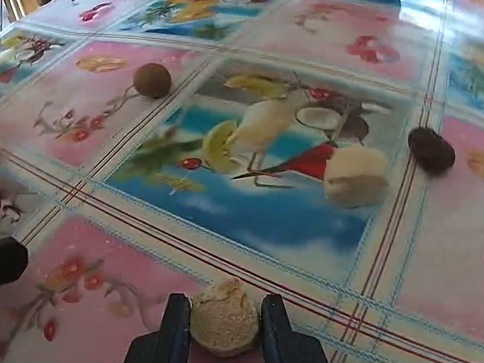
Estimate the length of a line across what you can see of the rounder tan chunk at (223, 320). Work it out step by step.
Real size ≈ 2.3 cm
Opposite edges: (209, 286), (238, 354)
Apparent size = √((238 - 209)² + (354 - 286)²) = 74 px
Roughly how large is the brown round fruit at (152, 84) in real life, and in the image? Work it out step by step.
Real size ≈ 2.3 cm
Opposite edges: (150, 100), (155, 62)
Apparent size = √((155 - 150)² + (100 - 62)²) = 38 px
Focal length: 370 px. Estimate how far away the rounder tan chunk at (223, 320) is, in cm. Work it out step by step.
Depth = focal length × real size / apparent size = 370 × 2.3 / 74 = 11.5 cm
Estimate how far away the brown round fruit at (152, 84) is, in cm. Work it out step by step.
Depth = focal length × real size / apparent size = 370 × 2.3 / 38 = 22.4 cm
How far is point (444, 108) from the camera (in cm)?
18.9
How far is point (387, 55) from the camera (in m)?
0.229
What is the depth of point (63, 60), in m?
0.279
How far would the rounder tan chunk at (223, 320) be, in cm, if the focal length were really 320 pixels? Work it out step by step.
Depth = focal length × real size / apparent size = 320 × 2.3 / 74 = 9.9 cm
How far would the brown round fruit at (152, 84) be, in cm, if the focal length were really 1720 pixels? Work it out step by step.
Depth = focal length × real size / apparent size = 1720 × 2.3 / 38 = 104.1 cm
